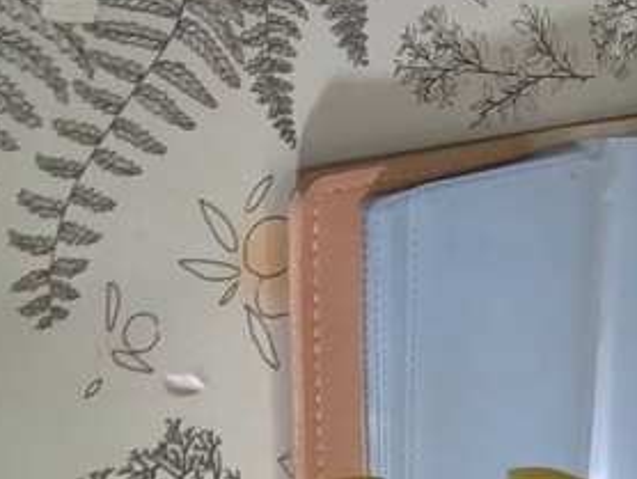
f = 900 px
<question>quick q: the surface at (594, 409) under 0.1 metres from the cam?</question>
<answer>No</answer>
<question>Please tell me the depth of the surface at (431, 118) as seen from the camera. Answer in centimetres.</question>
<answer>Roughly 16.3 centimetres from the viewpoint.</answer>
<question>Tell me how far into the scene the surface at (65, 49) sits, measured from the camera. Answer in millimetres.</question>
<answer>It's roughly 119 millimetres from the lens.</answer>
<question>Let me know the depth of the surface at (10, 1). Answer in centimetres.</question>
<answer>Roughly 11.3 centimetres.</answer>
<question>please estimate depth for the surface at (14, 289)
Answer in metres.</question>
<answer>Roughly 0.122 metres from the viewpoint.</answer>
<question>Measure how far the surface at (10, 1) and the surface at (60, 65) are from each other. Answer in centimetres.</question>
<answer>About 1.0 centimetres, straight-line.</answer>
